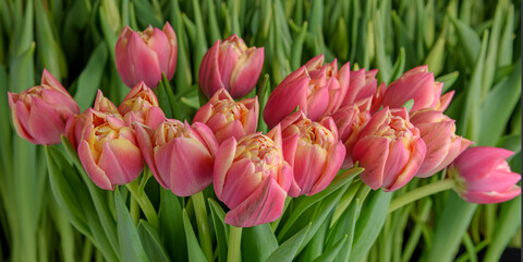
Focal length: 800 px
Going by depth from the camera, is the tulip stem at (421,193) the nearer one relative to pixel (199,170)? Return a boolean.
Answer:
false
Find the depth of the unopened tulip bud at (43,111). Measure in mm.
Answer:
Maybe 557 mm.
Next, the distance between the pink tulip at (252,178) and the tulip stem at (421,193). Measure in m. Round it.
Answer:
Somewhere around 0.21 m.
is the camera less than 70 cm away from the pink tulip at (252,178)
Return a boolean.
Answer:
true
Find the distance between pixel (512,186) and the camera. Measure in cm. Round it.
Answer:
The depth is 63 cm.
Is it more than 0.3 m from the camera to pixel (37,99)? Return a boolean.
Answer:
true
